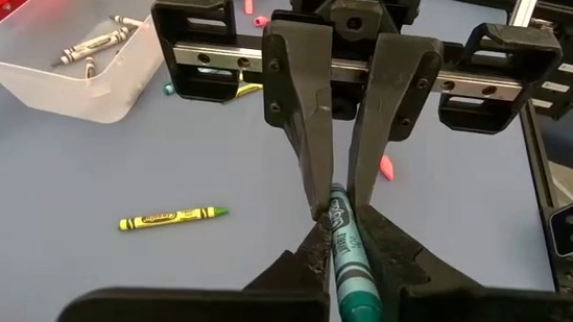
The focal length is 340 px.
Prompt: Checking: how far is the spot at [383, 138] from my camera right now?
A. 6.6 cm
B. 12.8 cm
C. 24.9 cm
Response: B

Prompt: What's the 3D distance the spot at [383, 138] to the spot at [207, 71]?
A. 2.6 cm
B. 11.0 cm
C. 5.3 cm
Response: B

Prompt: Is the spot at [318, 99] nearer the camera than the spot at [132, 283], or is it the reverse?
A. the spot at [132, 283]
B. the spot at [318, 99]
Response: B

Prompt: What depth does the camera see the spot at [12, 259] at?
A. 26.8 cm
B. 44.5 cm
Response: A

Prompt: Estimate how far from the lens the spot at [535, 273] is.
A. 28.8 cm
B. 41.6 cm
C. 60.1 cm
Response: A

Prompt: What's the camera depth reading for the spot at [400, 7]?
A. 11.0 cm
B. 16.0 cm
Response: B

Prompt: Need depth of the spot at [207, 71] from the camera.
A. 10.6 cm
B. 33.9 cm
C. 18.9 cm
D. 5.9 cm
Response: C

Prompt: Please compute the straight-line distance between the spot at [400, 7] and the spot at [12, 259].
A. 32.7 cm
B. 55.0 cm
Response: A

